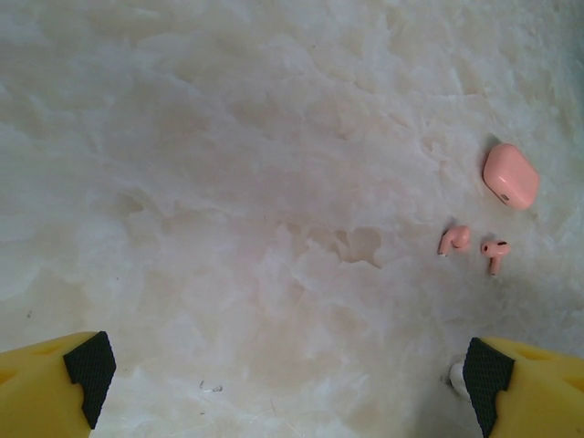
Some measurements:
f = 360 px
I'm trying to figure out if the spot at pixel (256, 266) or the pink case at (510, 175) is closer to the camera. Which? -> The spot at pixel (256, 266).
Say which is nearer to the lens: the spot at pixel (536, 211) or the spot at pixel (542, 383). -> The spot at pixel (542, 383).
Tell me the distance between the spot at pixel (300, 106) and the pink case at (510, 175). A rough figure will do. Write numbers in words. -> Two hundred millimetres.
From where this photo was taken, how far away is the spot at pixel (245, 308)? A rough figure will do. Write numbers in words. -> Two hundred eight millimetres.
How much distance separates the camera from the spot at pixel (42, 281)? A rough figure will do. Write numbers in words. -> One hundred sixty-five millimetres.
